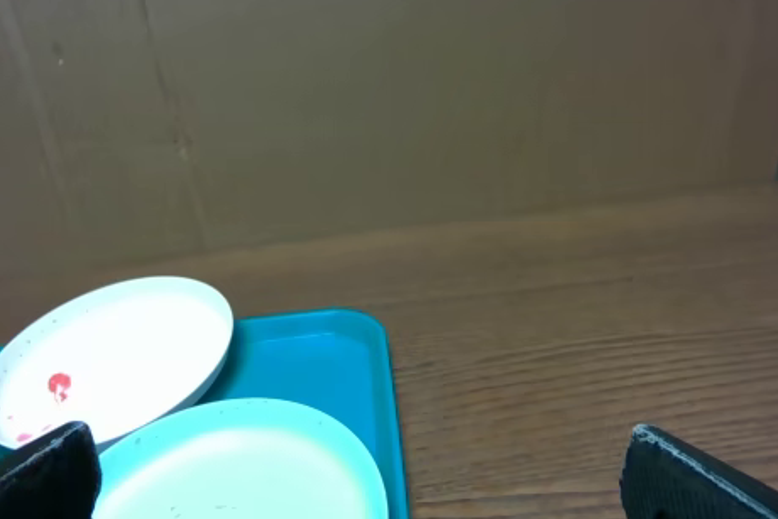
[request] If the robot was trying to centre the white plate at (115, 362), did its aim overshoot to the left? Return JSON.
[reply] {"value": "no"}
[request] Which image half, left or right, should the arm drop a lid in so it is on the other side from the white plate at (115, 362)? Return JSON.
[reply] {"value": "right"}
